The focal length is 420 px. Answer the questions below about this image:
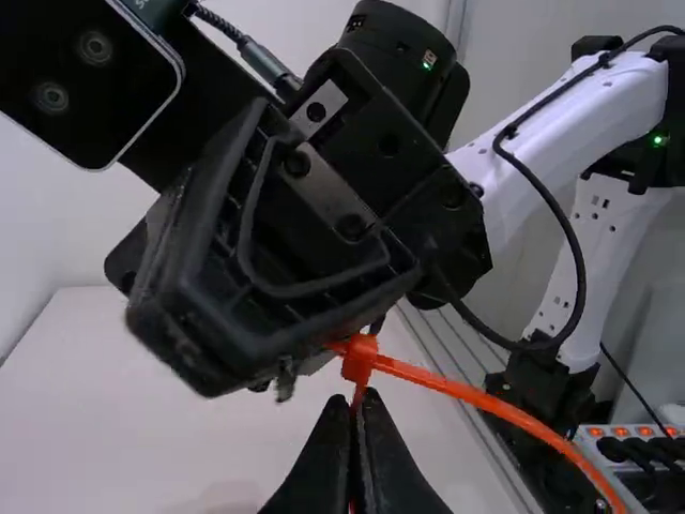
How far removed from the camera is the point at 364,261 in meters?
0.108

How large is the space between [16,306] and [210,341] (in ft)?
2.869

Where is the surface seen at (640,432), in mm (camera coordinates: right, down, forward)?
(445, 263, 637)

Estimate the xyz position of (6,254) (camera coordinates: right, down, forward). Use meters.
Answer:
(-0.583, -0.011, 0.699)

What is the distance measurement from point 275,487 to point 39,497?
258 mm

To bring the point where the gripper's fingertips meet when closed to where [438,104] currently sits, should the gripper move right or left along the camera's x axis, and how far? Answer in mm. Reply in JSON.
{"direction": "right", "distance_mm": 42}

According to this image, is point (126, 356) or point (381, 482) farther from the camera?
point (126, 356)

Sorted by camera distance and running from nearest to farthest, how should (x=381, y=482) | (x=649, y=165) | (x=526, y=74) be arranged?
1. (x=381, y=482)
2. (x=649, y=165)
3. (x=526, y=74)

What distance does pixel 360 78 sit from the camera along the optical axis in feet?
0.413

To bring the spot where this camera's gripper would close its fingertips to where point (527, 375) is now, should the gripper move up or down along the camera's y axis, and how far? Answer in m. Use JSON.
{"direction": "down", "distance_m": 0.093}

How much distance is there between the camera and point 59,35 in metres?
0.106

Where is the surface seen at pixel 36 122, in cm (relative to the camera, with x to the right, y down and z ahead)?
(-8.5, -3.8, 11.2)

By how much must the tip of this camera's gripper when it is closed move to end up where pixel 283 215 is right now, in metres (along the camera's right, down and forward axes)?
(-0.018, -0.046, 0.014)

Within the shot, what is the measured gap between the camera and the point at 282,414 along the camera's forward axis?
1.946ft

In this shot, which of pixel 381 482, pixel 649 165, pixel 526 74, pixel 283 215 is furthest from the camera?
pixel 526 74

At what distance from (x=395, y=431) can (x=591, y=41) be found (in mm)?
383

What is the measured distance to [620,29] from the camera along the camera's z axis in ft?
2.957

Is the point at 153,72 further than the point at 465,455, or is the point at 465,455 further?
the point at 465,455

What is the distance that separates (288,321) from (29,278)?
2.971ft

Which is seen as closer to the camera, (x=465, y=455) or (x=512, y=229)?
(x=512, y=229)

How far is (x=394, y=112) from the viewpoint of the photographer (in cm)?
12.9

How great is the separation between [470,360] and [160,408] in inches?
18.81

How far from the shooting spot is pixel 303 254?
110 millimetres

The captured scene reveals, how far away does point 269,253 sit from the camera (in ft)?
0.360

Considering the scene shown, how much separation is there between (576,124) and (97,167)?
28.1 centimetres

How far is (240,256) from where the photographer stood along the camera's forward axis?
6.2cm

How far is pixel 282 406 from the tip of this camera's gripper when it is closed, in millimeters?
553
